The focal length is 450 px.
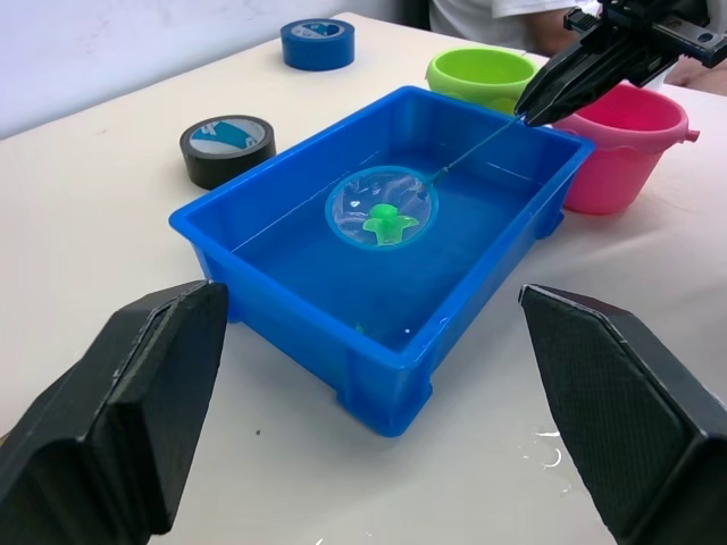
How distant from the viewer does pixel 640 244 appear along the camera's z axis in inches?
15.66

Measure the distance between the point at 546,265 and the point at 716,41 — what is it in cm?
18.4

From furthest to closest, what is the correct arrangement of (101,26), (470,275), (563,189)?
1. (101,26)
2. (563,189)
3. (470,275)

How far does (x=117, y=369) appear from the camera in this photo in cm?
6.2

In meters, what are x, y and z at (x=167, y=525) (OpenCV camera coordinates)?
(-0.030, 0.040, 0.069)

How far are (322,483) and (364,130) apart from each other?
30.1 cm

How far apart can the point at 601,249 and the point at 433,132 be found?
19.2 centimetres

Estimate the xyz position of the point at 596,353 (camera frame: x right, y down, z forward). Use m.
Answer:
(0.039, 0.014, 0.073)

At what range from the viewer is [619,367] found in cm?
6.8

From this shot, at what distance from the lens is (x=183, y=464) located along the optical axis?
0.073m

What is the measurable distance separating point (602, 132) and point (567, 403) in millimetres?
334

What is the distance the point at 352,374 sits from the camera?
0.783ft

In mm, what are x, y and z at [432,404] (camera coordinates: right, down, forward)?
(43, 83, 275)

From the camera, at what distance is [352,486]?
9.45 inches

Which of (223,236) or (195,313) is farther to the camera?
(223,236)

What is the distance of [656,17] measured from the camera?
0.249 m

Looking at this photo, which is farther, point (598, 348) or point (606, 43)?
point (606, 43)

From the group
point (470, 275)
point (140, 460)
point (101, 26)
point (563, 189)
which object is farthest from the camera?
point (101, 26)

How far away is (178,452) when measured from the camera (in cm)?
7.1

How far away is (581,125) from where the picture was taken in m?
0.359

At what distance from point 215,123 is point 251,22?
43.6 cm

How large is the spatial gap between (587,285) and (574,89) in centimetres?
15.7

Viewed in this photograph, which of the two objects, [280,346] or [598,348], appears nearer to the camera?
[598,348]
